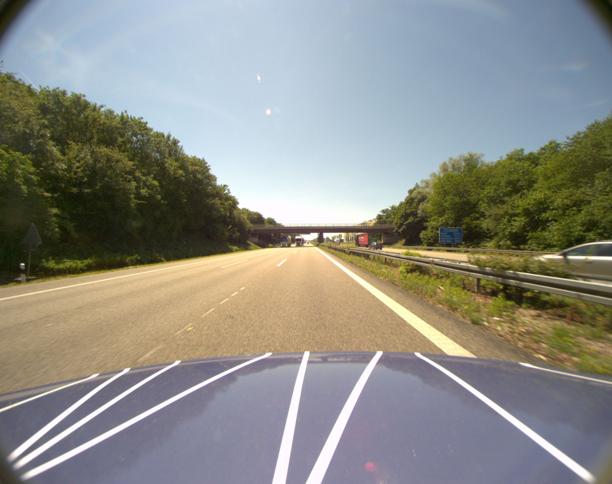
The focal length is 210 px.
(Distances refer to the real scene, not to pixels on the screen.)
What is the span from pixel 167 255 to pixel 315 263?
16779 millimetres

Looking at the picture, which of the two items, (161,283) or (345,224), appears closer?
(161,283)

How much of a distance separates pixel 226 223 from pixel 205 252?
20.0m

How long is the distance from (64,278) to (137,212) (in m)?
9.62

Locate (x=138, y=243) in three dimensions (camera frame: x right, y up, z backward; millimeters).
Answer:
(-16443, 140, -21012)

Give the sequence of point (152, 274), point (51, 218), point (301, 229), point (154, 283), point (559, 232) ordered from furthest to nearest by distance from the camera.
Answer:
point (301, 229) → point (559, 232) → point (51, 218) → point (152, 274) → point (154, 283)

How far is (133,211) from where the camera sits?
66.0ft

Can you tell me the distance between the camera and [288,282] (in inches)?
352

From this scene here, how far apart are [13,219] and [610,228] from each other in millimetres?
43520

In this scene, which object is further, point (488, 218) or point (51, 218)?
point (488, 218)

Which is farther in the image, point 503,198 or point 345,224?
point 345,224

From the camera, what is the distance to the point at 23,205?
12.2 meters

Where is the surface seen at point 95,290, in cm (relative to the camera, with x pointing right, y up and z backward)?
(-818, -179, -832)

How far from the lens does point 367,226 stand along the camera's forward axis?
7401 centimetres

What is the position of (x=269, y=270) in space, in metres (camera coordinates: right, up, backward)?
(-2.24, -1.56, -12.92)

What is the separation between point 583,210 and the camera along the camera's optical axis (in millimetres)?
24557

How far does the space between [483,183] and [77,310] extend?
51.9 meters

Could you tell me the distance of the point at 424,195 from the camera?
58854 millimetres

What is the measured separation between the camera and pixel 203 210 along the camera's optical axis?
34.5 meters

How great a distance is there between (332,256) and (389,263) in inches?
367

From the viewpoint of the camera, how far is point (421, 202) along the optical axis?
204 feet

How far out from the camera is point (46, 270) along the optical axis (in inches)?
489

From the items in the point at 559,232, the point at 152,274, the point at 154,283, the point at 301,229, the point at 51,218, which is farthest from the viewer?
the point at 301,229
